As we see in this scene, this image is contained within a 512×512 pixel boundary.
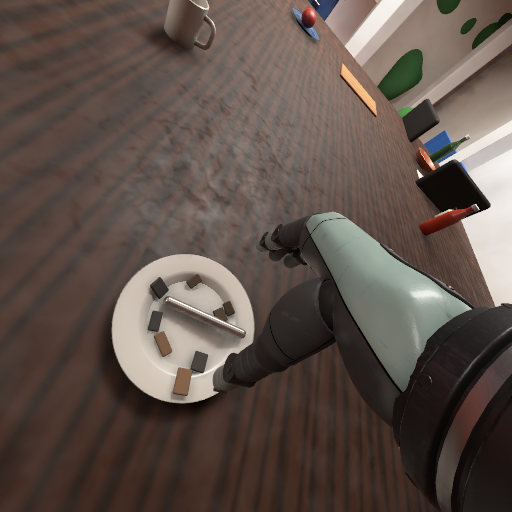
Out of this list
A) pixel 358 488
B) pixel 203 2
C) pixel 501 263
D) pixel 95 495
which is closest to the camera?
pixel 95 495

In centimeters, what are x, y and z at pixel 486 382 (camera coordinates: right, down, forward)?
(4.7, 2.6, 4.8)

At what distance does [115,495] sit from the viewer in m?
0.23

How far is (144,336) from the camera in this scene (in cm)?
29.0

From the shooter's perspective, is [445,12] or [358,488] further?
[445,12]

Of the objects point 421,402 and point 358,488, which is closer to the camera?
point 421,402

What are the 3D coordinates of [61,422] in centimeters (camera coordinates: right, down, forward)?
(-19.2, 16.4, 23.0)

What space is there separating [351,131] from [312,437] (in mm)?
1233

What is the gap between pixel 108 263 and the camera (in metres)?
0.31

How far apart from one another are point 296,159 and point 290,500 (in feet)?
2.45

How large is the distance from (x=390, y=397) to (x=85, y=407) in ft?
1.00

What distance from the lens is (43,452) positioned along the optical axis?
0.22 metres

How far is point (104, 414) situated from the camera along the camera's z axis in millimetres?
250

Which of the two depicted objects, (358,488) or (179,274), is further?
(358,488)

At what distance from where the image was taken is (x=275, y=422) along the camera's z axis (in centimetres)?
35.4

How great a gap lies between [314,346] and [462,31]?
5702mm

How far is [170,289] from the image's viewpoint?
1.104 feet

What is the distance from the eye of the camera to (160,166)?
0.41 metres

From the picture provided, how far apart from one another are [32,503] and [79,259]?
23.0 centimetres

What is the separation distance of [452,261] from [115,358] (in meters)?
1.59

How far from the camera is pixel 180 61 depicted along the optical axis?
0.57 metres

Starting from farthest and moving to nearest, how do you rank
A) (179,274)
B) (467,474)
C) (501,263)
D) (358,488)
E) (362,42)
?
(362,42) → (501,263) → (358,488) → (179,274) → (467,474)

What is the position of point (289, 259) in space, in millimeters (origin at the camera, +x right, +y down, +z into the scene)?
(32, 3, 226)
